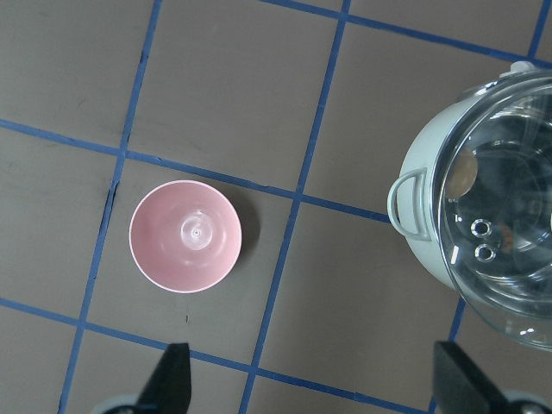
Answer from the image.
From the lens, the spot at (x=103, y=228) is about 537 mm away.
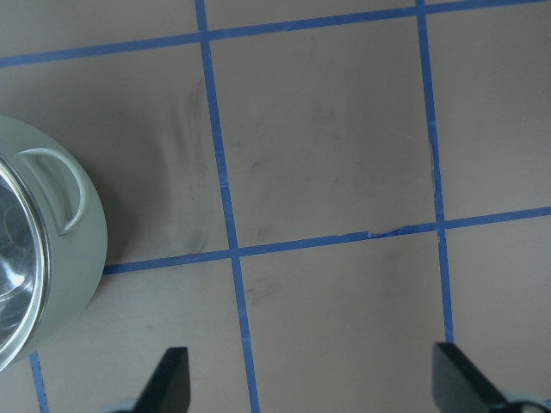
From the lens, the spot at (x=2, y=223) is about 397 mm away.
